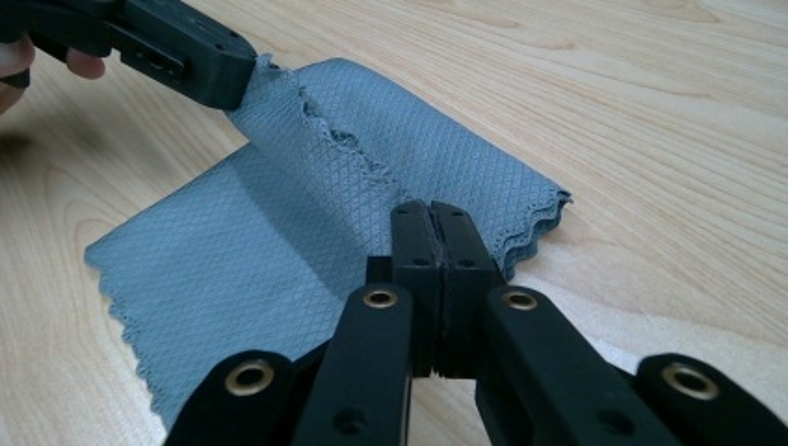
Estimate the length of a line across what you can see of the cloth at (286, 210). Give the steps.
Physical size ≈ 14.6 cm
Opposite edges: (103, 292), (466, 130)
Apparent size = √((466 - 103)² + (292 - 130)²) = 398 px
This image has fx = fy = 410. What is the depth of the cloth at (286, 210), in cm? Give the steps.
Depth = focal length · physical size / apparent size = 410 · 14.6 / 398 = 15.0 cm
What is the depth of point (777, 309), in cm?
12.2
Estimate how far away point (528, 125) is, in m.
0.176
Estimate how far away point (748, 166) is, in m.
0.153
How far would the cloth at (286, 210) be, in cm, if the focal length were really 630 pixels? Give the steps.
Depth = focal length · physical size / apparent size = 630 · 14.6 / 398 = 23.1 cm
